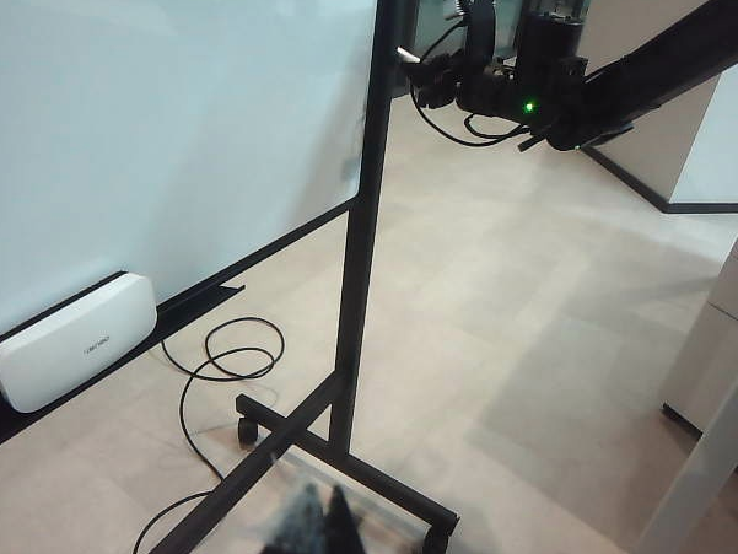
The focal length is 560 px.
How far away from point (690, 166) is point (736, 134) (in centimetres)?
20.4

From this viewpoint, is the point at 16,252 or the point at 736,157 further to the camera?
the point at 736,157

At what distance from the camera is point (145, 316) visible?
478 mm

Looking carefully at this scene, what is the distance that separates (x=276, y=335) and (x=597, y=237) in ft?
4.589

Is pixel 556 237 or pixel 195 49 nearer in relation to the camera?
pixel 195 49

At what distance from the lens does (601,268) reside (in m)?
2.024

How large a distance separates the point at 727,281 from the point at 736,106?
4.753 feet

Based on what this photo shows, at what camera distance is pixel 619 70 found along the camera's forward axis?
52.4 centimetres

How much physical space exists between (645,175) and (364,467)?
86.26 inches

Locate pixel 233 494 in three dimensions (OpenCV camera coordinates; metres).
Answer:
(-0.186, 0.299, 0.769)

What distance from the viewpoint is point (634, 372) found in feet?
5.072

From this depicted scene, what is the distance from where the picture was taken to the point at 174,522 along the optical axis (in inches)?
42.06

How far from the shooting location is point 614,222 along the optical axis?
237.0 cm

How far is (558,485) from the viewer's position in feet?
3.955

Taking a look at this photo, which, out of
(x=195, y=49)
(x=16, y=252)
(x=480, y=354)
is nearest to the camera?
(x=16, y=252)

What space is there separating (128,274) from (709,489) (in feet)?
3.220

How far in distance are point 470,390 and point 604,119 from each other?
3.272ft

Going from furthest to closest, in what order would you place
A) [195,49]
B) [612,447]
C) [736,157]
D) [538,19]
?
[736,157] → [612,447] → [538,19] → [195,49]

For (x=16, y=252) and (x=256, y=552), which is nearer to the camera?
(x=16, y=252)

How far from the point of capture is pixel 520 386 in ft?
4.795

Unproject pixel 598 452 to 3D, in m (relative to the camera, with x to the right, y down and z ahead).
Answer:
(0.536, 0.410, 1.296)

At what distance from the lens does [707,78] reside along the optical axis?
1.549 feet

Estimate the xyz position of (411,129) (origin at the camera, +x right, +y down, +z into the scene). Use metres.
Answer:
(0.248, -0.850, 3.219)
